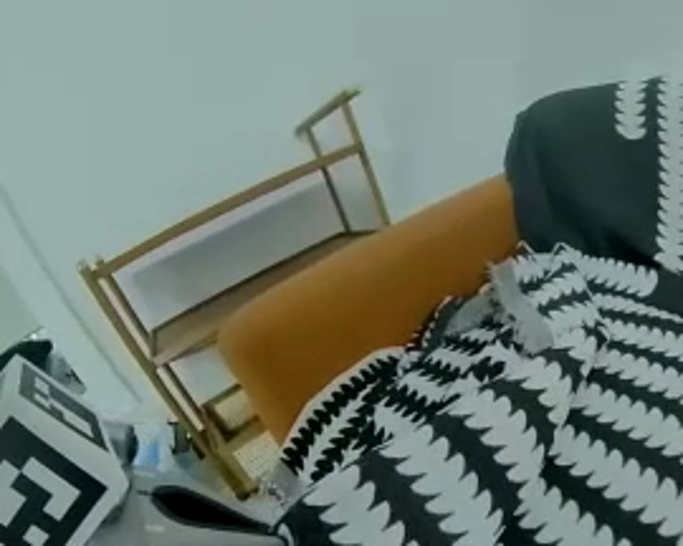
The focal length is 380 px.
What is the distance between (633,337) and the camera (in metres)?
0.356

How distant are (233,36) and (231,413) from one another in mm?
1095

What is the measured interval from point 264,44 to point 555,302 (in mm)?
1107

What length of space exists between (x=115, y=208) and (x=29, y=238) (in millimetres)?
251

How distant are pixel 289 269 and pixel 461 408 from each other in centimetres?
80.4

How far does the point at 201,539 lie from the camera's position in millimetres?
169

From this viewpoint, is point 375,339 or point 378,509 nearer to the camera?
point 378,509

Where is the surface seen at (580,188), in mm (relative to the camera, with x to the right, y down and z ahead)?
(345, -138, 522)

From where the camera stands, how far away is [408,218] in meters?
0.559

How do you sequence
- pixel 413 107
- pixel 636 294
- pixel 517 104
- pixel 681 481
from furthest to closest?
pixel 413 107 > pixel 517 104 > pixel 636 294 > pixel 681 481

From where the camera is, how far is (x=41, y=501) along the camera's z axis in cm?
11.3

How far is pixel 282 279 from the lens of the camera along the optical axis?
988 millimetres

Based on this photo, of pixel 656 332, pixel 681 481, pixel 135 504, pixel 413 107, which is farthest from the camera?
pixel 413 107

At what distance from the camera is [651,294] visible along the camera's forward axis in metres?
0.425

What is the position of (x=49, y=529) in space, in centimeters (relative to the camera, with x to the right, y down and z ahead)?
(-12.4, 9.8, 11.2)

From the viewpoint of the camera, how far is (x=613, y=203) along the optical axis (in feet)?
1.579

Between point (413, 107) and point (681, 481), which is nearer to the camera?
point (681, 481)

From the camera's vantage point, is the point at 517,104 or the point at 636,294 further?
the point at 517,104

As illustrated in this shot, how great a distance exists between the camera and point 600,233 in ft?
1.647

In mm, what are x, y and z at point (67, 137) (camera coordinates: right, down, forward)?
(-728, -401, 932)

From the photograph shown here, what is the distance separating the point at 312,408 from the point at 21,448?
1.158 ft

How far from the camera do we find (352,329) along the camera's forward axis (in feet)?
1.583

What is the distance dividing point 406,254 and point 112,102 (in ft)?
3.144
